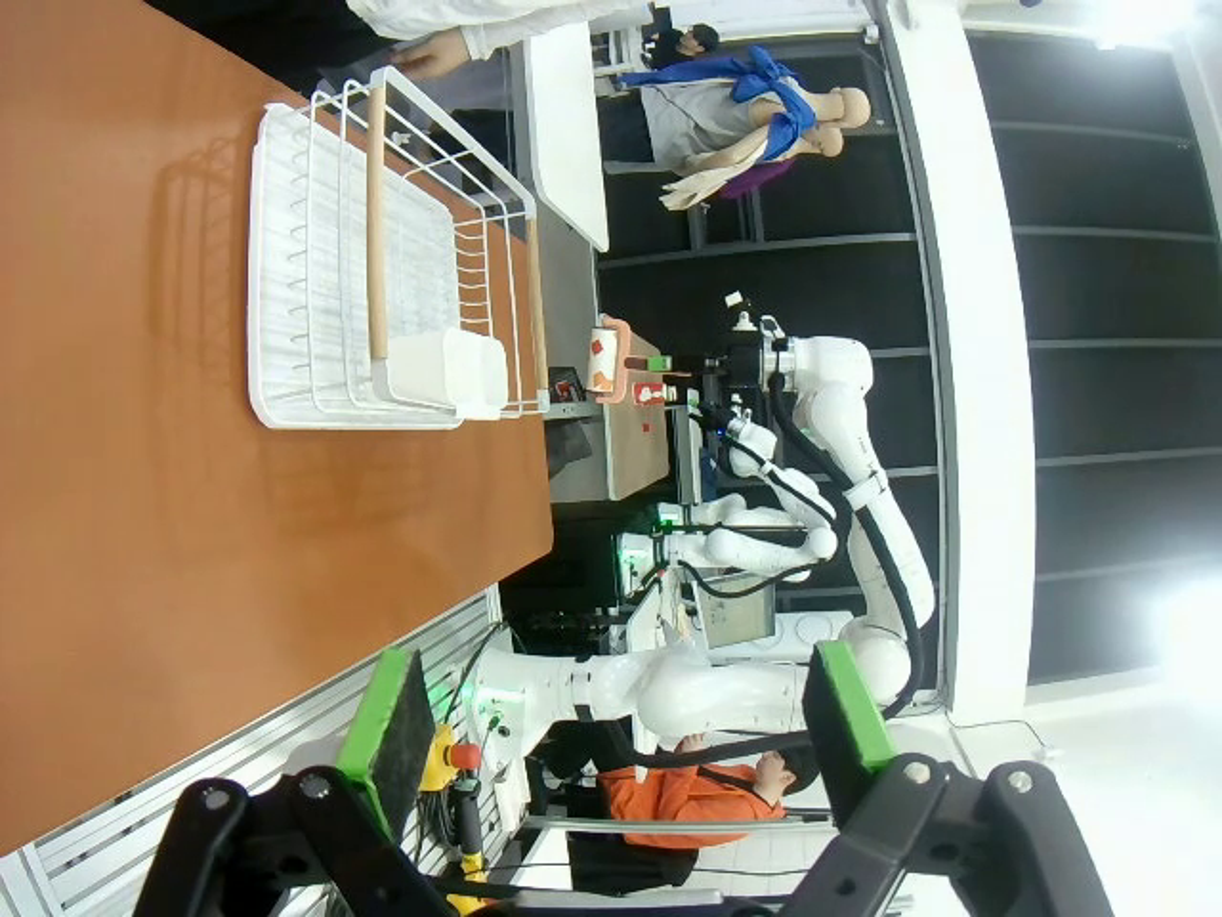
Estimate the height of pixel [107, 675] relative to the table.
0.0 cm
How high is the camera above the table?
40.5 cm
